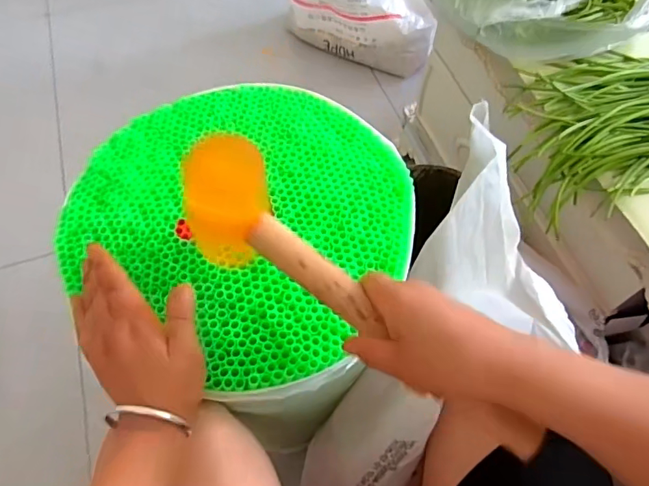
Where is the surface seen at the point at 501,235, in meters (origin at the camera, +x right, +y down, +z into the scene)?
(0.177, -0.008, 0.495)

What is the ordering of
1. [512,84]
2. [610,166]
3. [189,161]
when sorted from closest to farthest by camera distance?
[189,161] → [610,166] → [512,84]

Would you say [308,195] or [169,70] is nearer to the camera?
[308,195]

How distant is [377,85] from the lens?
138.1 centimetres

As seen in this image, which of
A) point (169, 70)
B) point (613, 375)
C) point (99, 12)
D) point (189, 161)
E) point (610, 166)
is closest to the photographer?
point (613, 375)

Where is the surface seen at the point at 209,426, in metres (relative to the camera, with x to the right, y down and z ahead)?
(-0.095, 0.151, 0.435)

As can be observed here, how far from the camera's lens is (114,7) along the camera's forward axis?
2307 millimetres

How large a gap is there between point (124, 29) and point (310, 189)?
2280 millimetres

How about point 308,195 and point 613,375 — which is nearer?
point 613,375

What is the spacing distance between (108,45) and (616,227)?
242.5 centimetres

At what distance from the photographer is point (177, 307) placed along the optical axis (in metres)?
0.394

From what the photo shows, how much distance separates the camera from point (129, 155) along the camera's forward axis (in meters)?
0.546

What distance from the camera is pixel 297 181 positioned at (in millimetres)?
519

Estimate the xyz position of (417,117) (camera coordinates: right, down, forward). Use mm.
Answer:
(200, -271, 1060)

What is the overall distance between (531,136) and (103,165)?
1.658 feet

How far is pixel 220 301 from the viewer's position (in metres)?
0.455

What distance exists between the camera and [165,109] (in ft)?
1.917

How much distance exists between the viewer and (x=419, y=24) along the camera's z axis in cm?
129.8

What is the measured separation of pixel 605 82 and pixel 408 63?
77.8cm

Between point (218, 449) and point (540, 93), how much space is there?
1.794ft

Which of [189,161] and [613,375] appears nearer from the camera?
[613,375]

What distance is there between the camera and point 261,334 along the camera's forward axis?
17.30 inches

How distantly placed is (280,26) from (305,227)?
3.753 feet
